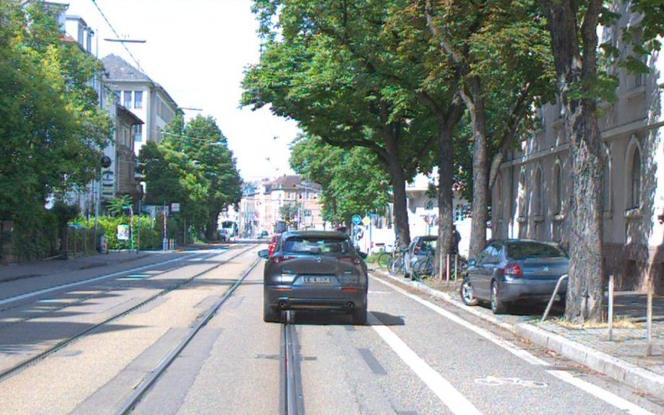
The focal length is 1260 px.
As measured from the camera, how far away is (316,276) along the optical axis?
2038 centimetres

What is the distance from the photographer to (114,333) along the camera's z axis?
18.8 meters

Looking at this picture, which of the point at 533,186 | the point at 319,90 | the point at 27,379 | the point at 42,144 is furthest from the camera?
the point at 42,144

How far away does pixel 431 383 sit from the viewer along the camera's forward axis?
13251 millimetres

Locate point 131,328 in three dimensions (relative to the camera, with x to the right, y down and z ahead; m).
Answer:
(-3.12, 1.80, 19.53)

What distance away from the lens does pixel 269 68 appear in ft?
163

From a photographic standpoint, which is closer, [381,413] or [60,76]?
[381,413]

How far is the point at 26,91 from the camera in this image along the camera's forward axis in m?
51.2

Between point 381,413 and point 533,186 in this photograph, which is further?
point 533,186

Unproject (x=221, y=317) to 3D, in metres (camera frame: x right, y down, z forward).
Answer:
(-2.03, 1.91, 22.95)

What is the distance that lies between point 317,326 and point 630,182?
15.1 metres

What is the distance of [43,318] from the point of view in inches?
864

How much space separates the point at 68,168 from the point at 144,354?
37.3m

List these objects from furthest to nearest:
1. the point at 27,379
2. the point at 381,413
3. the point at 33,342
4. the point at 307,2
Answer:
1. the point at 307,2
2. the point at 33,342
3. the point at 27,379
4. the point at 381,413

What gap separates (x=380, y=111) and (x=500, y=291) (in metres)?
26.4

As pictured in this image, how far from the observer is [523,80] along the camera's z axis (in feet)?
104

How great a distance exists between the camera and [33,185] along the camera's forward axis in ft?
172

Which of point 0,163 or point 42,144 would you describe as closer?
point 0,163

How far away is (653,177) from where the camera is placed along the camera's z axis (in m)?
31.2

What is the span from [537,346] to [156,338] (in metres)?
5.68

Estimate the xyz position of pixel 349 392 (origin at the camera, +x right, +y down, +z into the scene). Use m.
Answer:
(0.17, 1.74, 12.38)

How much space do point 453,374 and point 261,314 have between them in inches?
392

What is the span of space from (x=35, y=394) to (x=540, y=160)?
3461 cm
